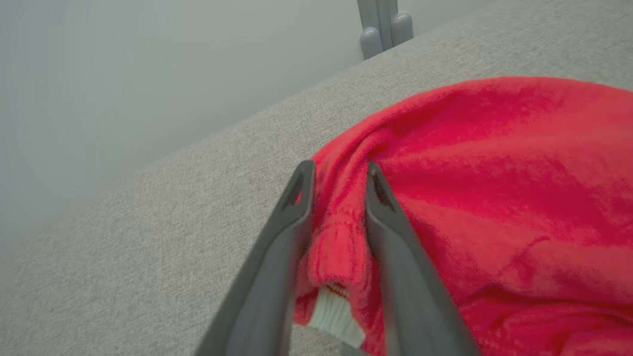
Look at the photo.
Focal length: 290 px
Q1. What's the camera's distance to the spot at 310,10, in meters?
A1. 0.468 meters.

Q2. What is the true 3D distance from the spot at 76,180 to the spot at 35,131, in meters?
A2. 0.125 meters.

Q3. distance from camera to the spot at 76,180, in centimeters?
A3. 57.4 centimeters.

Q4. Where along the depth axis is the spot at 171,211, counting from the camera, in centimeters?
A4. 21.4 centimeters.

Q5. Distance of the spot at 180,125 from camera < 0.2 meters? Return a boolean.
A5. False

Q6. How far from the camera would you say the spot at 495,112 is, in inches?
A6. 4.9 inches.

